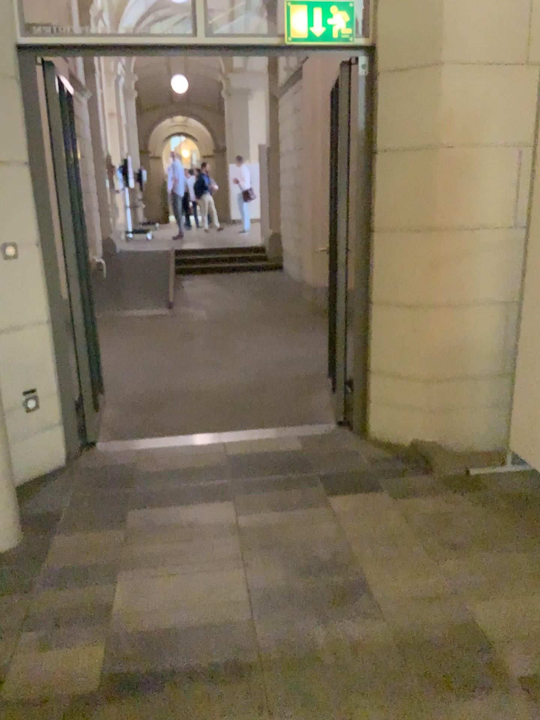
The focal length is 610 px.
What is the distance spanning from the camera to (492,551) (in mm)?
2477

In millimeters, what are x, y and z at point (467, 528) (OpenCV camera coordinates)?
(863, 770, 2645)

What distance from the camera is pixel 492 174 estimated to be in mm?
3104

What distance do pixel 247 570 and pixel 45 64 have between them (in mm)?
2668

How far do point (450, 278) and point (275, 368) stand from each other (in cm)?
206

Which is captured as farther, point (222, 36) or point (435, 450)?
point (435, 450)

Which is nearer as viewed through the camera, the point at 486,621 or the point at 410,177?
the point at 486,621

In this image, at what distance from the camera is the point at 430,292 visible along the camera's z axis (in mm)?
3246

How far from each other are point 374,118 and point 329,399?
1.89 metres

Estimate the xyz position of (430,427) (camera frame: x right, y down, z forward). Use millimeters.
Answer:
(915, 427, 3439)

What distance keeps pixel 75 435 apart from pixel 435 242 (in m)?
2.27

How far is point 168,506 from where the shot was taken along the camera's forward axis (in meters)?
2.90

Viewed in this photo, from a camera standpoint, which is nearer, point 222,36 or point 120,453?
point 222,36

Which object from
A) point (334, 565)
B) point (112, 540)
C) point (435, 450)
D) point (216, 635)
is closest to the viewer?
point (216, 635)

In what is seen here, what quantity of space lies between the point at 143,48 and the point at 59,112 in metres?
0.57

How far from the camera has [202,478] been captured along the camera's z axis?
318 centimetres

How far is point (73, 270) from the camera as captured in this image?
3414 millimetres

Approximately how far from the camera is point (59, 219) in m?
3.24

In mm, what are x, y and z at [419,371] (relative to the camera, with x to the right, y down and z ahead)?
(833, 106, 3365)

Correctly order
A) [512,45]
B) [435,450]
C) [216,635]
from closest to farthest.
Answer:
[216,635] < [512,45] < [435,450]

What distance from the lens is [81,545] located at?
2580mm

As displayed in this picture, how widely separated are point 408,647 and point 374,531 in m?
0.69

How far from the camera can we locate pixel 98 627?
6.91 ft
